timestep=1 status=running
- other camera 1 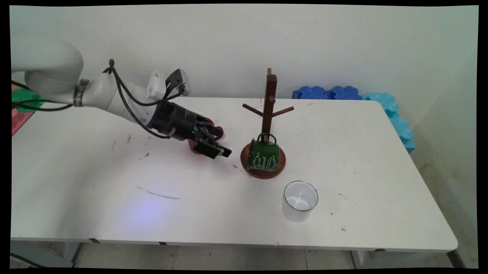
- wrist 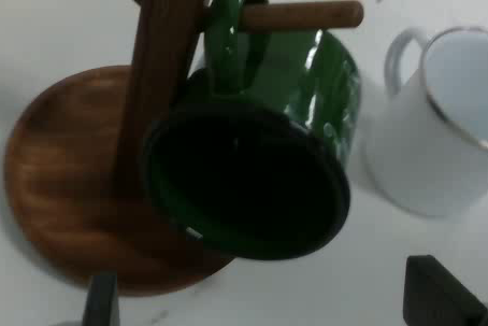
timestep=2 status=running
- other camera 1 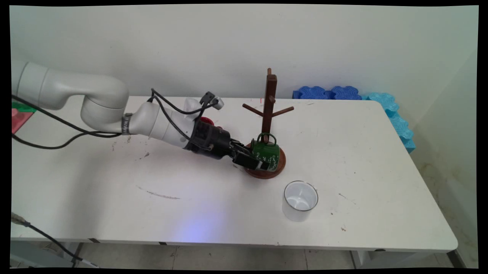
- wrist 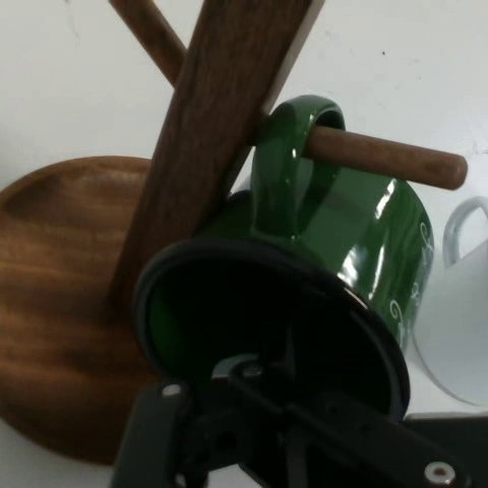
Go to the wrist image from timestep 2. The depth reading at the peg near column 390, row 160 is 163 mm.
